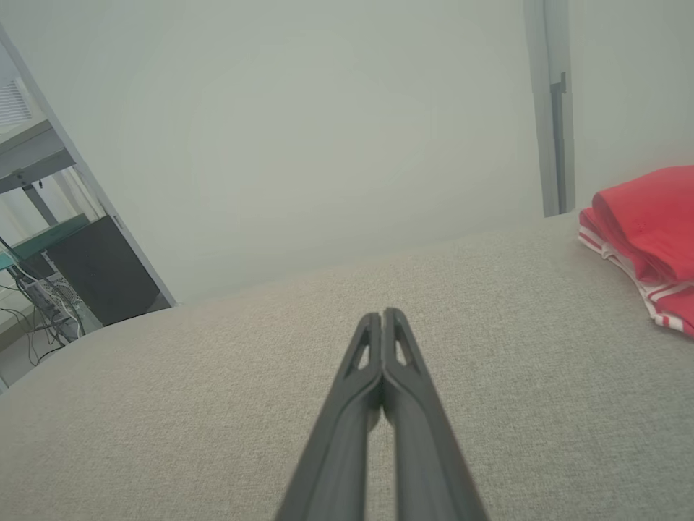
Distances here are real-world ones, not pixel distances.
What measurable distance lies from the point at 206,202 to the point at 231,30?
355 millimetres

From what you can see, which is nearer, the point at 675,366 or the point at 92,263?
the point at 675,366

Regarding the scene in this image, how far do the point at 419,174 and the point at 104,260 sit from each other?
1.57 m

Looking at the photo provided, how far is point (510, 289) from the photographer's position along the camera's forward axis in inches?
12.46

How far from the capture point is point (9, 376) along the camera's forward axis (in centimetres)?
166.6

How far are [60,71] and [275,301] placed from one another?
733 mm

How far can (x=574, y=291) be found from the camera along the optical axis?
28.6 cm

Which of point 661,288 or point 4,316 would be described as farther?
point 4,316

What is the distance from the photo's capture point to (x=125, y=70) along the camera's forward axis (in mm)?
767

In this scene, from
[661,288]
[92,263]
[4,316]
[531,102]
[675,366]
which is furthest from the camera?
[4,316]

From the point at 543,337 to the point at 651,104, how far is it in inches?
25.22

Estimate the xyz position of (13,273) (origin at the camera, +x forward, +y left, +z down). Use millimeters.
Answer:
(1434, 1276, 53)

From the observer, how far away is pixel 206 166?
2.721 ft

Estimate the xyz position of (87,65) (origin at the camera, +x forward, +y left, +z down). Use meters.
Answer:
(0.774, 0.521, -0.391)

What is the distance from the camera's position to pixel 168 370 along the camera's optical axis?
1.316 ft

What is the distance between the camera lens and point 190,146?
816 millimetres

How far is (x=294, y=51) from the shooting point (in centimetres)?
69.7

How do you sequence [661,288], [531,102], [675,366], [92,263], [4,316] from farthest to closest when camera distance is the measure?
[4,316]
[92,263]
[531,102]
[661,288]
[675,366]

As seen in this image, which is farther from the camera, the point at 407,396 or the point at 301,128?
the point at 301,128

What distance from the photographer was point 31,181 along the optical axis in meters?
1.61

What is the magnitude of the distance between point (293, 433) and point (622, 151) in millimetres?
774

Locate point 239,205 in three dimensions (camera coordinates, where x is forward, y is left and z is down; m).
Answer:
(0.858, 0.246, -0.126)

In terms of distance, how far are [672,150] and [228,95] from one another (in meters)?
0.87
